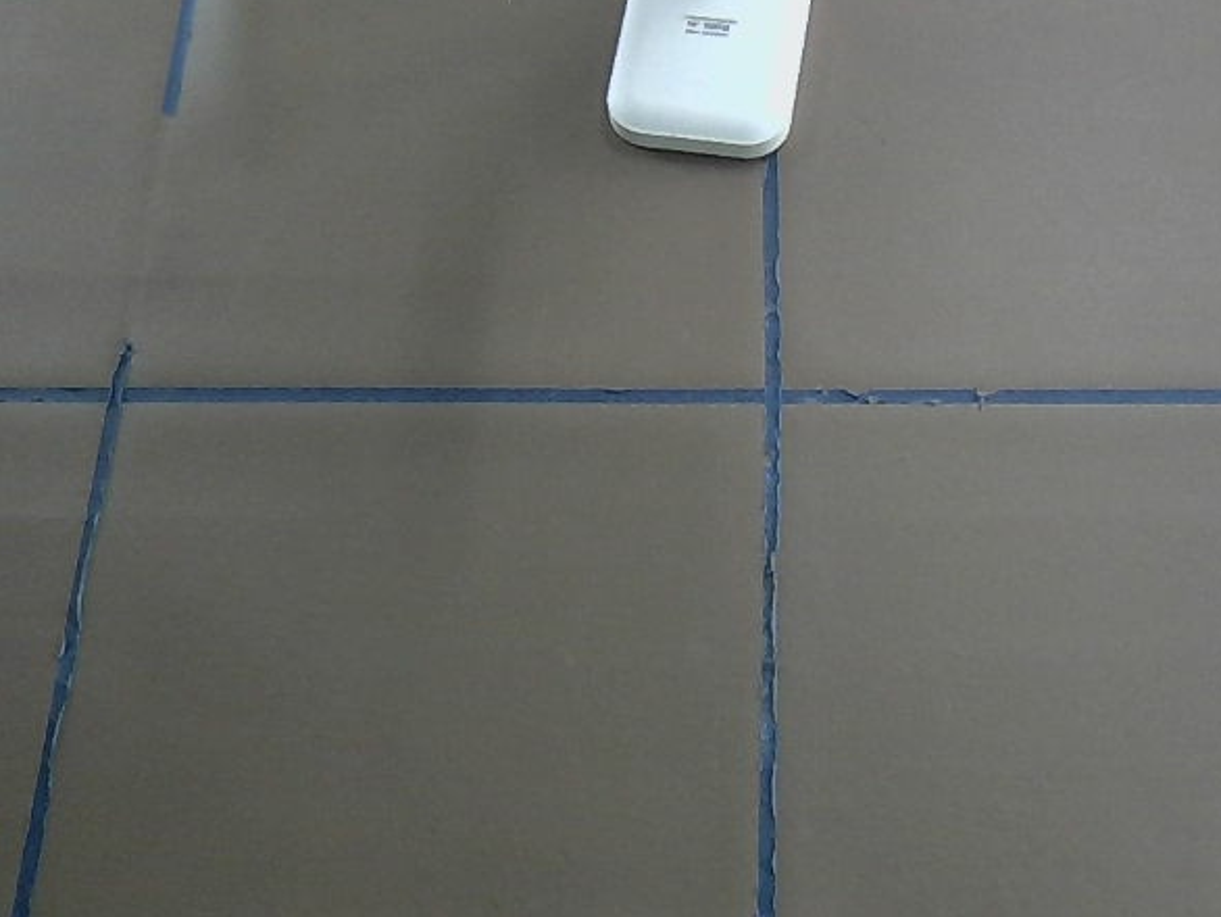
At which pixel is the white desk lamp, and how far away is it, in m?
(707, 59), 0.957 m
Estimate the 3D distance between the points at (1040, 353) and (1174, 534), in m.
0.14
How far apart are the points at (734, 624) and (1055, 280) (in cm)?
30.7
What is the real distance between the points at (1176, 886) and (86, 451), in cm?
68.4
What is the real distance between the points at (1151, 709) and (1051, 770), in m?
0.07
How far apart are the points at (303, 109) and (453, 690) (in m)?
0.42
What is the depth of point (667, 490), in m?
0.87
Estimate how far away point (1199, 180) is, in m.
0.95
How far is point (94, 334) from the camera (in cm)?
90.3
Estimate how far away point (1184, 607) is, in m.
0.85
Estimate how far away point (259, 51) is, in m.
0.98
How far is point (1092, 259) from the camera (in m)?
0.93
